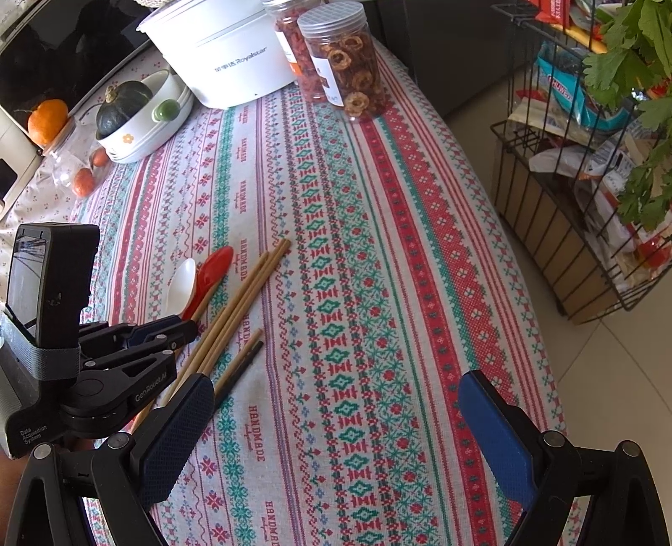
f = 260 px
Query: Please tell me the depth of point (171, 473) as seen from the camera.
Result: about 7.1 cm
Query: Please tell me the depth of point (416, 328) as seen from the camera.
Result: about 19.7 cm
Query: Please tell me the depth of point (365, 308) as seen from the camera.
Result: about 21.4 cm
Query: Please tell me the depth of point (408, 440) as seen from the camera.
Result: about 16.9 cm
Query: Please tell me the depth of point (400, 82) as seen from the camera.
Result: about 30.1 cm
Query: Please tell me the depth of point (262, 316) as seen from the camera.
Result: about 23.4 cm
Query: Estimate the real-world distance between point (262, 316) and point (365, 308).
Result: about 8.0 cm
